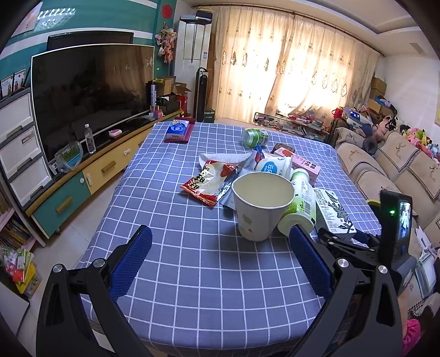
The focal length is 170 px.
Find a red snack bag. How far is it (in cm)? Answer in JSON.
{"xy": [209, 181], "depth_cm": 31.7}
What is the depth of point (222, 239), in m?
0.237
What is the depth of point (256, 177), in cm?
22.8
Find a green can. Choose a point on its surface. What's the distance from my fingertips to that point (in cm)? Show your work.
Where the fingertips would meet: pixel (218, 225), depth ≈ 13.1 cm
Green can: pixel (254, 137), depth ≈ 47.1 cm
Ahead = object depth - fingertip depth = 47.1 - 13.1 = 34.0 cm
Right of the fingertips ≈ 10.4 cm
Down from the fingertips ≈ -15.9 cm
Distance = √(ahead² + right² + down²) = √(34.0² + 10.4² + (-15.9)²) = 38.9 cm
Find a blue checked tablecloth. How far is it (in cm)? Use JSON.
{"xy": [192, 274], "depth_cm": 18.9}
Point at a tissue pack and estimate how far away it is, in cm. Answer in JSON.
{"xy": [177, 130], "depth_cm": 45.9}
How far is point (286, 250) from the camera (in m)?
0.229
